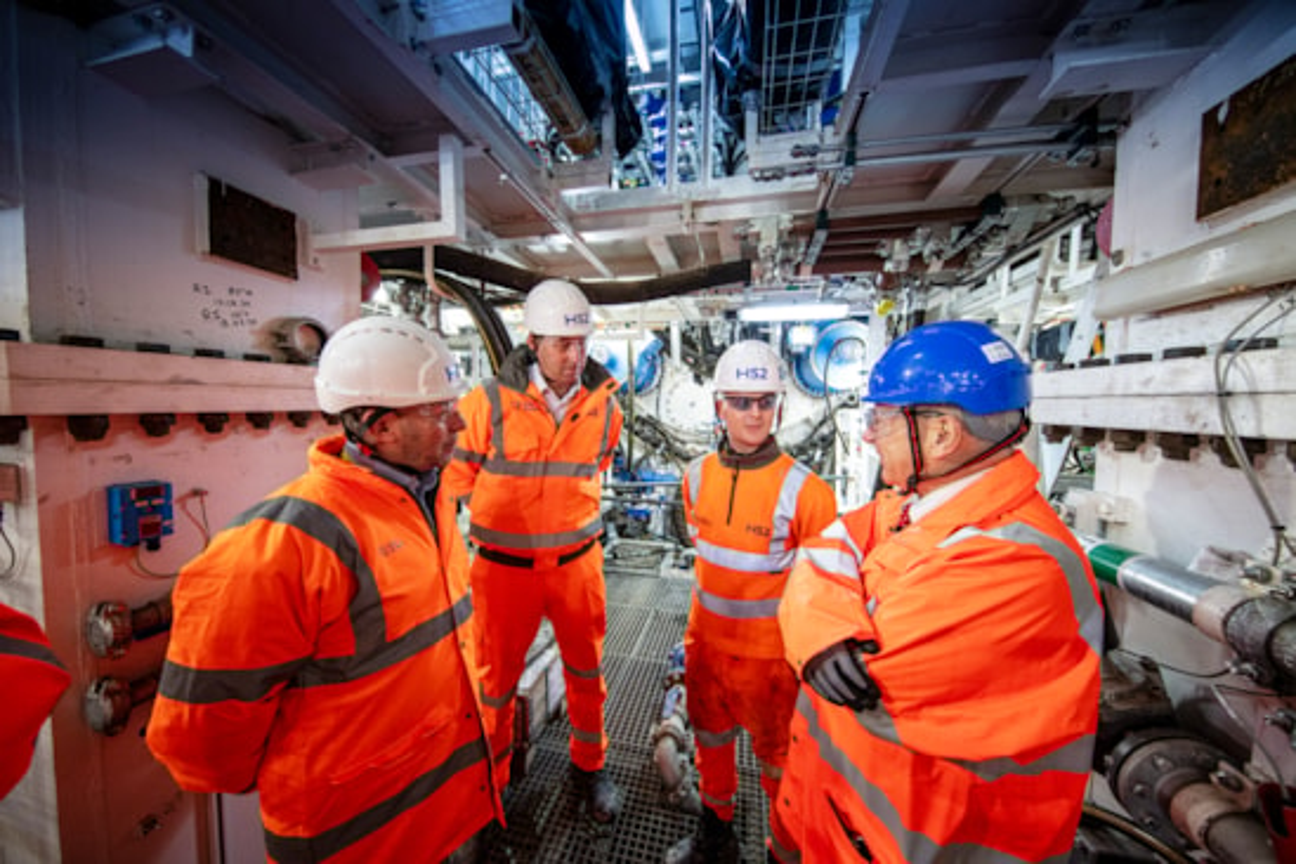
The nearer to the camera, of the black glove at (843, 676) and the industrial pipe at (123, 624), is the black glove.
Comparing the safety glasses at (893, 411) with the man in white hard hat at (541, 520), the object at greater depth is the man in white hard hat.
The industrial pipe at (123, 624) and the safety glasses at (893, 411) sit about 164.3 cm from each other.
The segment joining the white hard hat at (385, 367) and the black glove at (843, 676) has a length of 97.7 cm.
